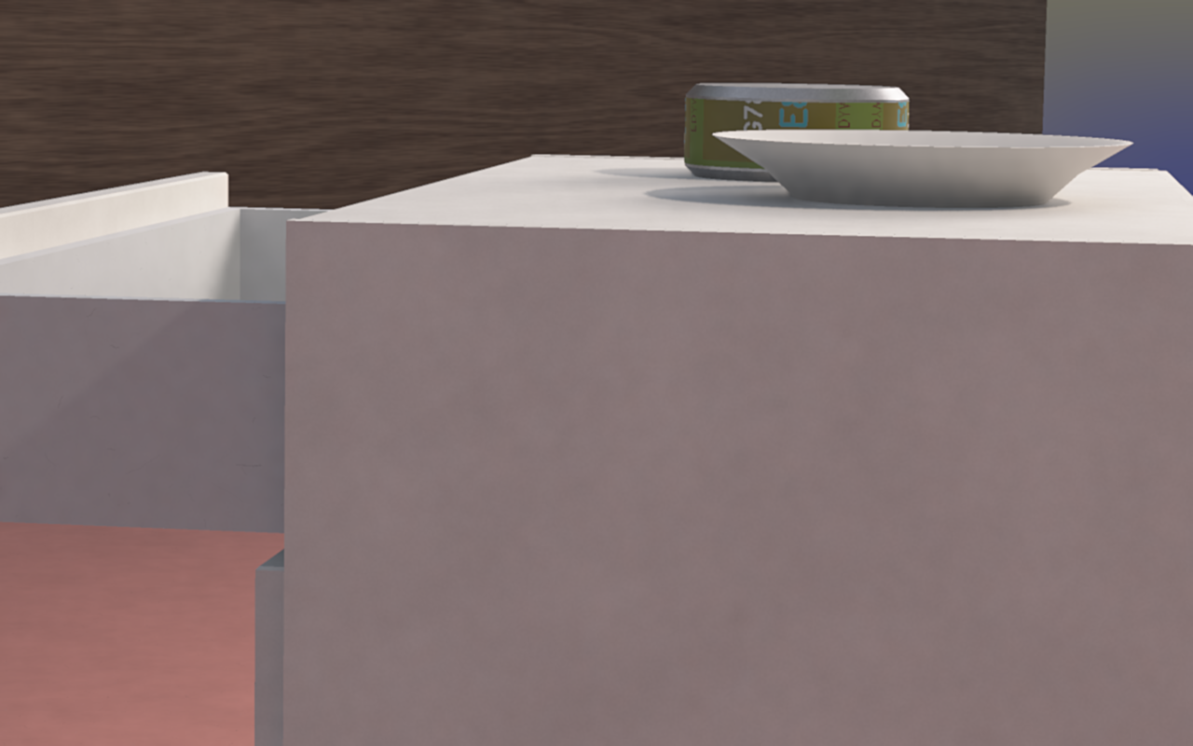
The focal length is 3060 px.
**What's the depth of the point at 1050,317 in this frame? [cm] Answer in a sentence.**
Seen from the camera, the point at 1050,317 lies at a depth of 84.6 centimetres.

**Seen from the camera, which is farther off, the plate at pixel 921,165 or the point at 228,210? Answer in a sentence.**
Between the plate at pixel 921,165 and the point at 228,210, the one lying at greater depth is the point at 228,210.

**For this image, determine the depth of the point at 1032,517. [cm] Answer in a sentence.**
Seen from the camera, the point at 1032,517 lies at a depth of 85.3 centimetres.

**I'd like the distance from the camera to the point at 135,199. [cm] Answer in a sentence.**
The z-distance from the camera to the point at 135,199 is 118.8 centimetres.

